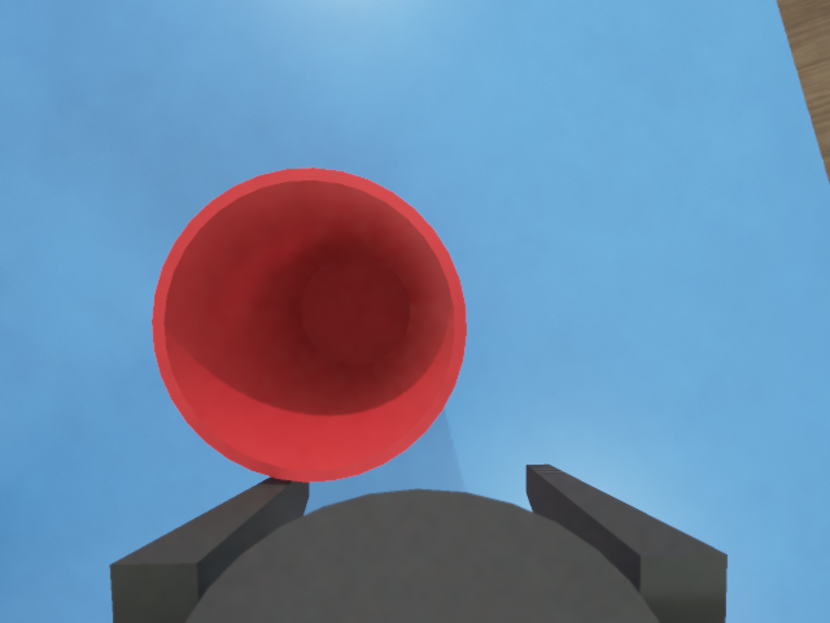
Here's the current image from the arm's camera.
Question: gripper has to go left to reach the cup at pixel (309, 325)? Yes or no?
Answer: Yes.

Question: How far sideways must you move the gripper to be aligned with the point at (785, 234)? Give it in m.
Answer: 0.165 m right.

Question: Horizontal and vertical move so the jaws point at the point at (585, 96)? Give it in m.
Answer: 0.075 m right, 0.139 m up.

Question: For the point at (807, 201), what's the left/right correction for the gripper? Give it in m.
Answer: 0.174 m right.

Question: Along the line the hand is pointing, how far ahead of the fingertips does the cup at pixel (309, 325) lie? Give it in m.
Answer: 0.078 m.

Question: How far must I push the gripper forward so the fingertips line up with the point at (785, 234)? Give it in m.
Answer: 0.084 m.

